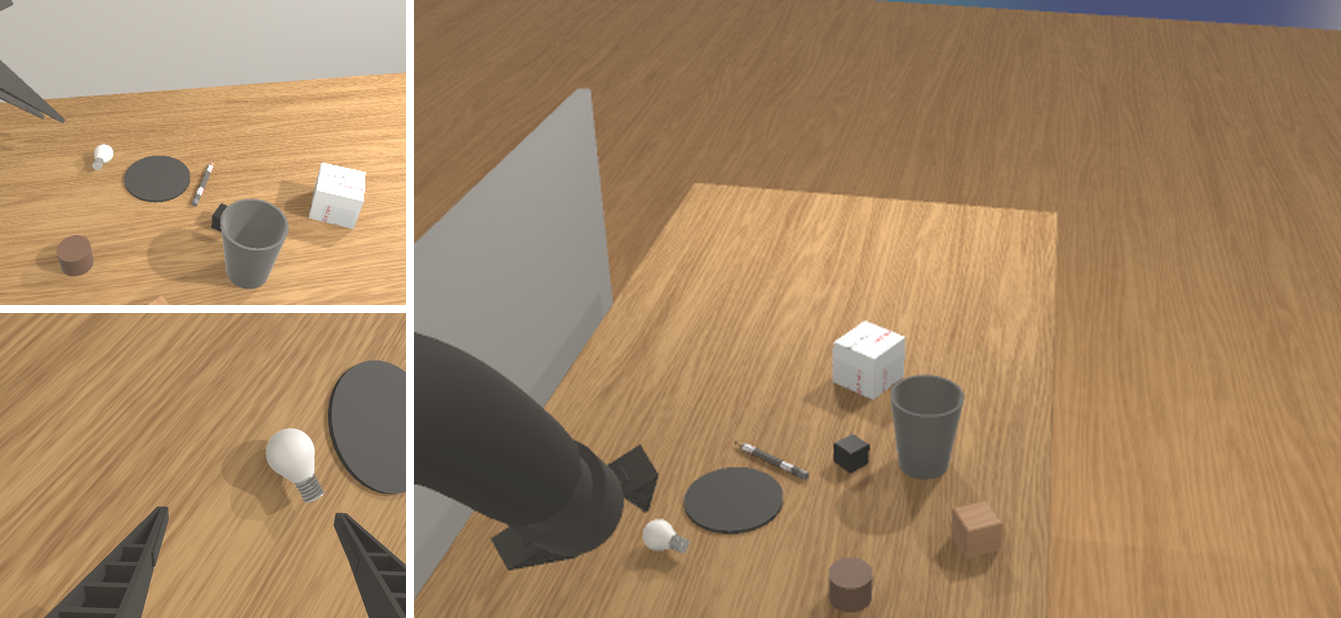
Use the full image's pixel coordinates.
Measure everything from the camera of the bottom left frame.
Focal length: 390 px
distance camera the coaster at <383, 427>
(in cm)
27.5 cm
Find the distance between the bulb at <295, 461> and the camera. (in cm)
22.1 cm
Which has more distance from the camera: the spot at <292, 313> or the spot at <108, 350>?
the spot at <292, 313>
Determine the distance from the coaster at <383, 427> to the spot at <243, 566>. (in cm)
14.4 cm
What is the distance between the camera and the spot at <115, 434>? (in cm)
21.7 cm
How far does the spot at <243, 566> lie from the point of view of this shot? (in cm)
22.9 cm
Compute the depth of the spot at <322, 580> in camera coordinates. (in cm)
24.5 cm
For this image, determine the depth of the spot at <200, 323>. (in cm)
24.4 cm
